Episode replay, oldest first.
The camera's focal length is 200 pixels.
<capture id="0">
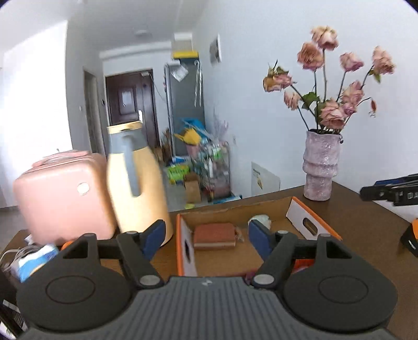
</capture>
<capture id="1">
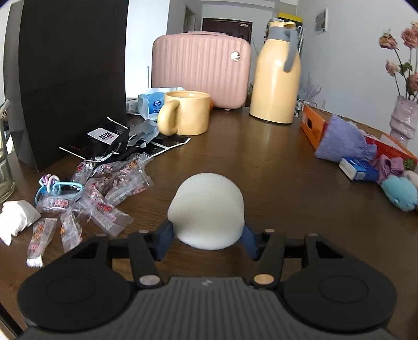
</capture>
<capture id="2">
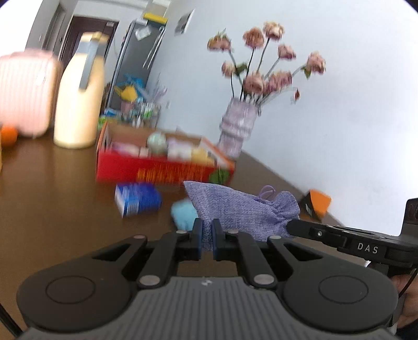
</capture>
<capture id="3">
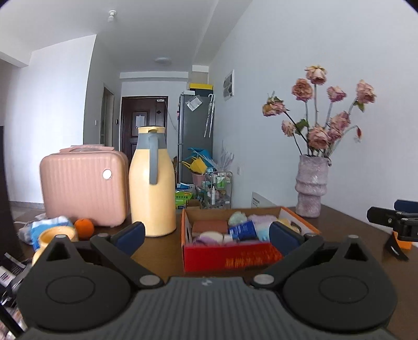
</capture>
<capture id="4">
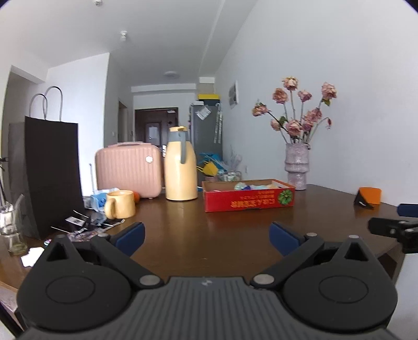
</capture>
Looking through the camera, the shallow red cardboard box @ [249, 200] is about 64.9 cm away.
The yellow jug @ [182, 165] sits 79.4 cm from the camera.
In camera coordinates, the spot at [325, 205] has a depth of 63.8 cm.
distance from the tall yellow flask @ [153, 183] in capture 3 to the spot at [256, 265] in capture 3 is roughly 32.6 cm
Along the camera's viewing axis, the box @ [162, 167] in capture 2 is 40.2 cm out.
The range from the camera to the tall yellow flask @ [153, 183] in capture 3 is 49.7 cm.
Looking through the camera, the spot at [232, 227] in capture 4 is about 51.4 cm away.
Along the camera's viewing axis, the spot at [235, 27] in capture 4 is 205.5 cm out.
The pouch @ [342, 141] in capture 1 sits 30.6 cm from the camera.
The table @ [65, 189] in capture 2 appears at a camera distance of 29.8 cm.
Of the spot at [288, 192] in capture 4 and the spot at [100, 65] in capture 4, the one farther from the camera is the spot at [100, 65] in capture 4.
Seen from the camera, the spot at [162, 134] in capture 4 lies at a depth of 504.0 cm.
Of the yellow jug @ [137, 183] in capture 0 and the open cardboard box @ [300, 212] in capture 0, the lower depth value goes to the yellow jug.
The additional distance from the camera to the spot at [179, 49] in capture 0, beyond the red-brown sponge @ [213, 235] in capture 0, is 264.8 cm.
